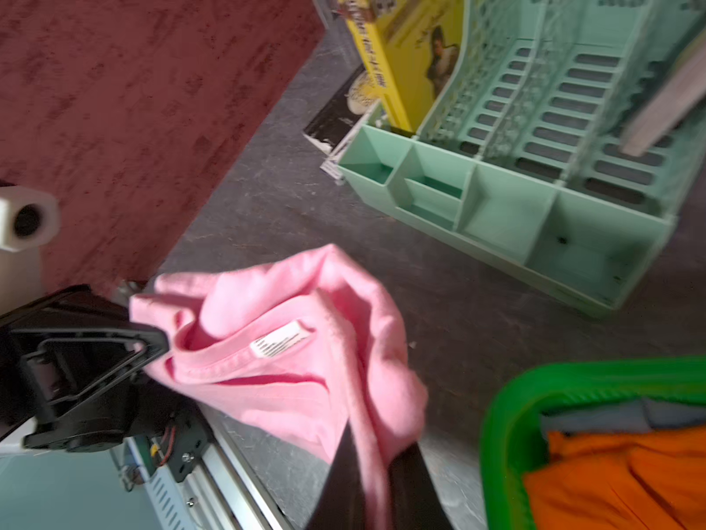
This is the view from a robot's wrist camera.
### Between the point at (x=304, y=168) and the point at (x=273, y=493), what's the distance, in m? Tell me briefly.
Straight-line distance, the point at (x=304, y=168) to the point at (x=273, y=493): 0.450 metres.

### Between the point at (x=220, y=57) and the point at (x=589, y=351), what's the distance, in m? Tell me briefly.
Straight-line distance, the point at (x=220, y=57) to the point at (x=589, y=351): 0.747 metres.

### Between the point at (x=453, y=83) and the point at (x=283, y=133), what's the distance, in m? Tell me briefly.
Straight-line distance, the point at (x=453, y=83) to the point at (x=283, y=133): 0.362 metres.

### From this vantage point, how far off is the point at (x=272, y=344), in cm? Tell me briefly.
The camera is separated from the point at (x=272, y=344) by 15.3 centimetres.

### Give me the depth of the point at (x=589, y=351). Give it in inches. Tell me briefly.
The depth of the point at (x=589, y=351) is 10.8 inches.

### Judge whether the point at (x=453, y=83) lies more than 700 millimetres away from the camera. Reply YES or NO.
NO

